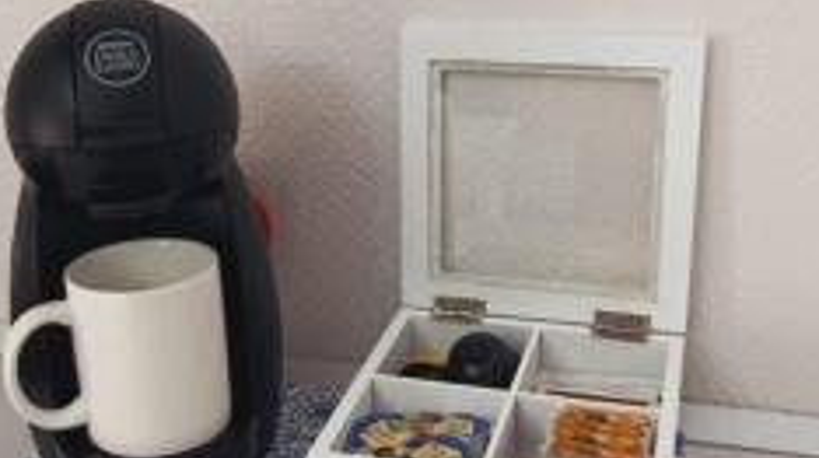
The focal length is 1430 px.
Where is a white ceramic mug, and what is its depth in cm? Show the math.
Location: (138, 347)
Edge pixels: (110, 452), (166, 239)
Apparent size = sqrt((166 - 110)^2 + (452 - 239)^2) = 220 px
Actual size: about 10.6 cm
Distance = focal length * actual size / apparent size = 1430 * 10.6 / 220 = 68.9 cm
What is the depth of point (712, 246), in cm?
79.3
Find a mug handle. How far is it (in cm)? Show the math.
Location: (15, 368)
Edge pixels: (29, 312), (47, 428)
Apparent size = sqrt((47 - 29)^2 + (428 - 312)^2) = 117 px
Actual size: about 5.6 cm
Distance = focal length * actual size / apparent size = 1430 * 5.6 / 117 = 68.4 cm
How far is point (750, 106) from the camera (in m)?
0.761
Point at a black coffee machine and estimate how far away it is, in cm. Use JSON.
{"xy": [138, 180], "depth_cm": 66.9}
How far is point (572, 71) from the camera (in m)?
0.775
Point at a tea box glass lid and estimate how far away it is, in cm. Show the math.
Location: (551, 169)
Edge pixels: (404, 82), (687, 253)
Apparent size = sqrt((687 - 404)^2 + (253 - 82)^2) = 331 px
Actual size: about 18.6 cm
Distance = focal length * actual size / apparent size = 1430 * 18.6 / 331 = 80.4 cm
